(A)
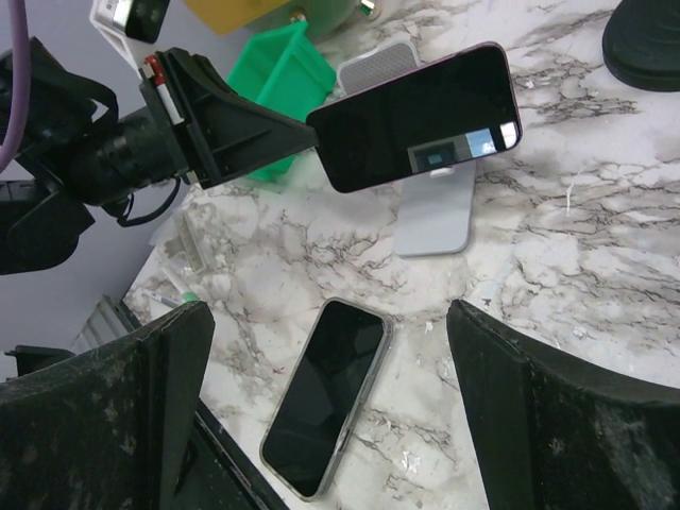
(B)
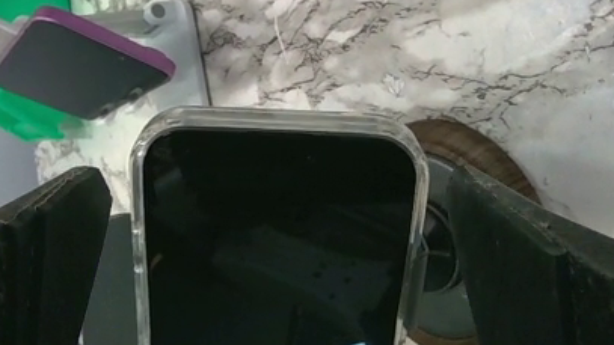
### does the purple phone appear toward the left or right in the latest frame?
Left.

